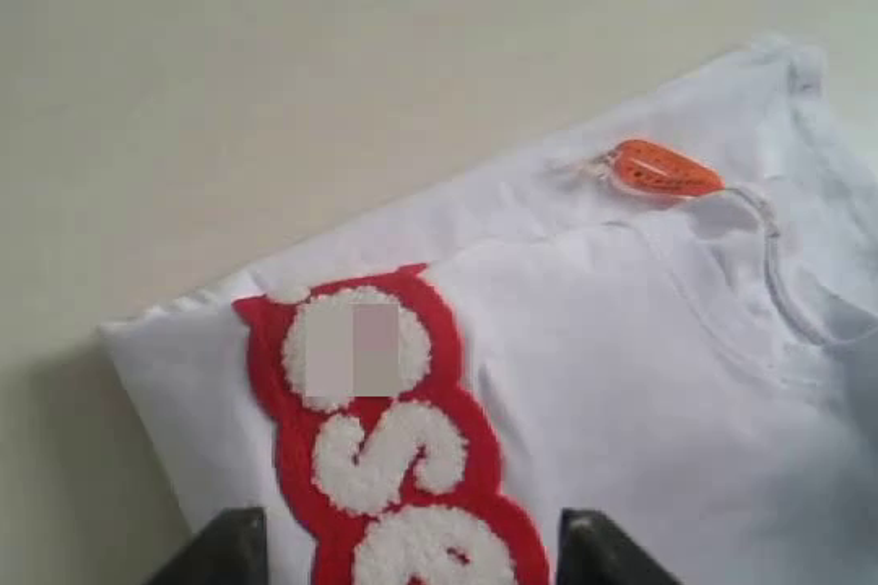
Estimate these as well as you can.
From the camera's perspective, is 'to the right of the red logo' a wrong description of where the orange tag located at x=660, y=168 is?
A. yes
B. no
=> B
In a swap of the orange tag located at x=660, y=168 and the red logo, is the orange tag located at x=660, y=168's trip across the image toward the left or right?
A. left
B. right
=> A
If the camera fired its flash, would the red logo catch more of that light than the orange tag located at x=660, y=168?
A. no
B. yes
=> B
